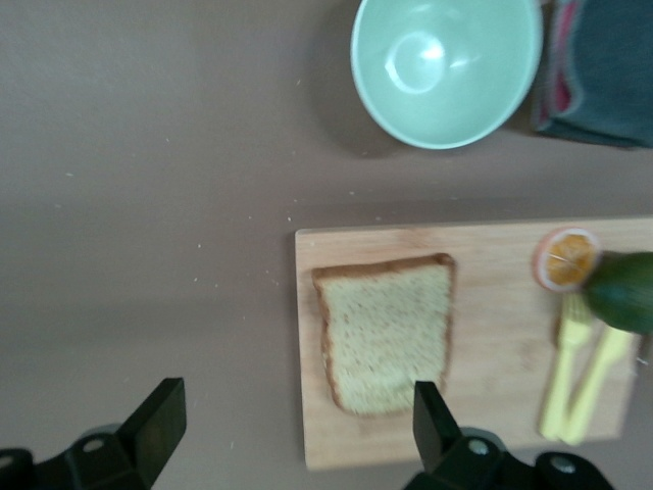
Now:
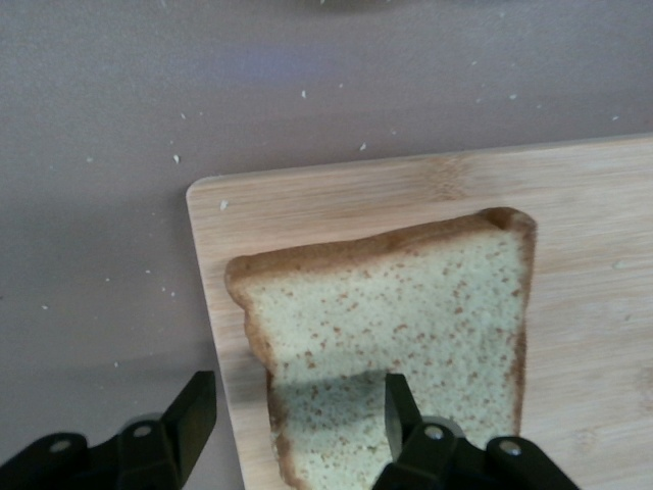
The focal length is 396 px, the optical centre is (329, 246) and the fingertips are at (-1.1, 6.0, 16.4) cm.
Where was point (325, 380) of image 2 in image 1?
[352, 330]
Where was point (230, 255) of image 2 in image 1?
[312, 267]
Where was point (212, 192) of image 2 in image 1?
[308, 237]
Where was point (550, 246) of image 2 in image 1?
[467, 273]
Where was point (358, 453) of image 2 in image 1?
[365, 370]
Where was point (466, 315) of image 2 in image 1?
[421, 304]
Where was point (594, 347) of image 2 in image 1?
[494, 329]
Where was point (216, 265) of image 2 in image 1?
[305, 271]
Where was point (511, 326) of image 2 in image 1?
[444, 311]
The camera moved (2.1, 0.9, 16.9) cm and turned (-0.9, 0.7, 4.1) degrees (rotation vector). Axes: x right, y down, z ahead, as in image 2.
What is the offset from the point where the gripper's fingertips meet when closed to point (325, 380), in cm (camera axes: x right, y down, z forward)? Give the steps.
In image 1: (352, 330)
Lens distortion: small
Corrected for the turn = (352, 330) rotated by (0.9, -0.7, -4.1) degrees = (353, 322)
Parallax in y = 322 - 380 = -58 px
Pixels from centre = 322 - 246 = 76 px
Depth = (focal length × move down - pixels from centre × move ahead) / parallax = (396 × 0.9 - 76 × 16.9) / (-58) = (356.4 - 1284.4) / (-58) = -928 / (-58) = 16.0 cm
Right of the camera = (x - centre x) × depth / focal length = (325 - 329) × 16.0 / 396 = -0.2 cm
Down from the camera = (y - centre y) × depth / focal length = (380 - 246) × 16.0 / 396 = 5.4 cm
From the fingertips = (right, down, depth) - fingertips = (-0.2, 5.4, 16.0) - (-1.1, 6.0, 16.4) = (0.9, -0.6, -0.4) cm
Would the fingertips close on that exact spot? yes
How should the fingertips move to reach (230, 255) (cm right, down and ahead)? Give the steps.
In image 1: (312, 267)
Lens distortion: small
Corrected for the turn = (312, 267) rotated by (0.9, -0.7, -4.1) degrees = (308, 262)
Parallax in x = 308 - 230 = 78 px
Pixels from centre = 308 - 329 = -21 px
Depth = (focal length × move right - pixels from centre × move ahead) / parallax = (396 × 2.1 - (-21) × 16.9) / 78 = (831.6 - (-354.9)) / 78 = 1186.5 / 78 = 15.2 cm
Right of the camera = (x - centre x) × depth / focal length = (230 - 329) × 15.2 / 396 = -3.8 cm
Down from the camera = (y - centre y) × depth / focal length = (255 - 246) × 15.2 / 396 = 0.3 cm
From the fingertips = (right, down, depth) - fingertips = (-3.8, 0.3, 15.2) - (-1.1, 6.0, 16.4) = (-2.7, -5.7, -1.2) cm
Would the fingertips close on that exact spot? no
